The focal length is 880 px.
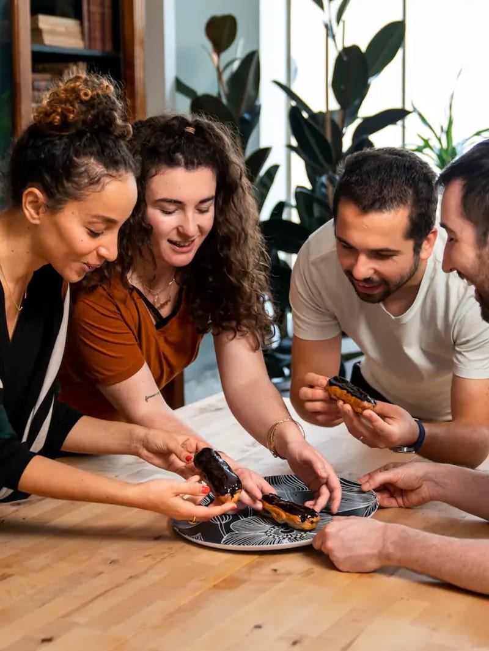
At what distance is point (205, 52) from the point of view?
181 inches

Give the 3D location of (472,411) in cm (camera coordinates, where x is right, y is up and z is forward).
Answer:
(56, -21, 214)

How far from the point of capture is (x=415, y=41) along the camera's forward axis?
5.03m

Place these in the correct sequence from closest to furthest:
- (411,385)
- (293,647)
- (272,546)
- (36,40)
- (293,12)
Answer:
(293,647), (272,546), (411,385), (36,40), (293,12)

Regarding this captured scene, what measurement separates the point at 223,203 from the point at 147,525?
85 cm

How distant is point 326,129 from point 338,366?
195 centimetres

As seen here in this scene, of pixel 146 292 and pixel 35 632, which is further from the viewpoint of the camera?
pixel 146 292

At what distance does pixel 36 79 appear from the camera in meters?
3.66

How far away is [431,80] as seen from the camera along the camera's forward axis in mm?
5023

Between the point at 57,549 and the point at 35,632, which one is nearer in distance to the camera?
the point at 35,632

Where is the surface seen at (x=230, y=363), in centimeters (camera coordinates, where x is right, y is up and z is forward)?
(-4, -10, 226)

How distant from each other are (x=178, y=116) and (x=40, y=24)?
179cm

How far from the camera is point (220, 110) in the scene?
416 cm

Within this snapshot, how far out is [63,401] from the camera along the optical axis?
2318mm

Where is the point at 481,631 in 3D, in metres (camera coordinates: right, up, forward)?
(0.36, -0.46, 1.32)

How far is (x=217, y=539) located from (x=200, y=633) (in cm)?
32

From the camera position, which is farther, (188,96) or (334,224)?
(188,96)

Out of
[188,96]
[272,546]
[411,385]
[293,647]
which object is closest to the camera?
[293,647]

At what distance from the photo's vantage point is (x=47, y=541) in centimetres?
166

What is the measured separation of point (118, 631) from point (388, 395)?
140 cm

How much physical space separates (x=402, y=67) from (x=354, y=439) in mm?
3416

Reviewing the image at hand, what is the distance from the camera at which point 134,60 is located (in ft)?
13.0

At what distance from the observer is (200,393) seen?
4.72 metres
